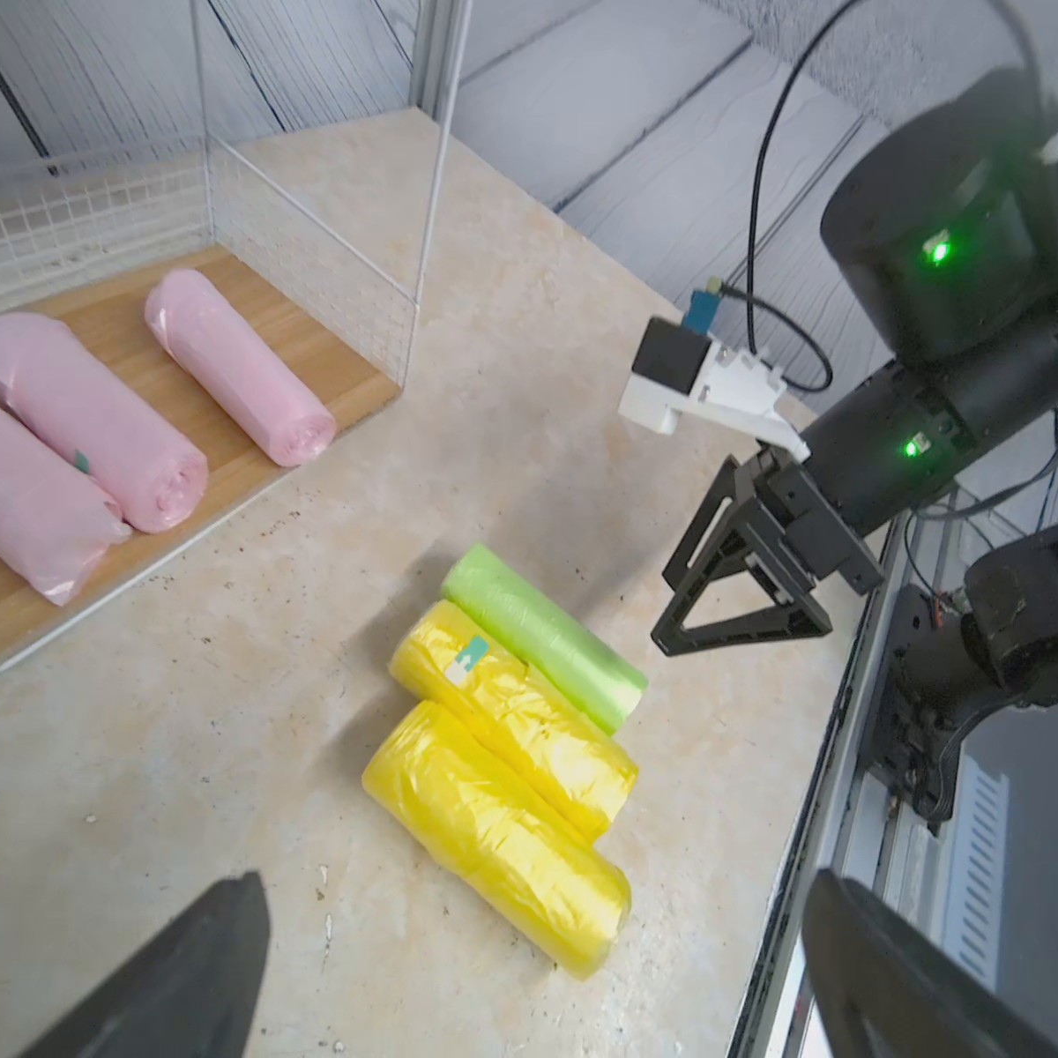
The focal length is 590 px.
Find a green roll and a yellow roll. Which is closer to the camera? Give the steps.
Green roll: at (495, 597), depth ≈ 33.2 cm
Yellow roll: at (454, 666), depth ≈ 30.1 cm
Comparison: 30.1 < 33.2
Closer: yellow roll
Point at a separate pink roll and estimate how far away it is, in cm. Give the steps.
Location: (207, 336)
Endpoints: (211, 394), (265, 344)
Apparent size = √((265 − 211)² + (394 − 344)²) = 74 px
True size ≈ 4.3 cm
Distance from the camera = focal length × true size / apparent size = 590 × 4.3 / 74 = 34.3 cm
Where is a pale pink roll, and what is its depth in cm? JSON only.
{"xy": [71, 402], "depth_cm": 30.0}
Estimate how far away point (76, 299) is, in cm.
38.7
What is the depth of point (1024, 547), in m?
0.376
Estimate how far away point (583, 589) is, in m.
0.415
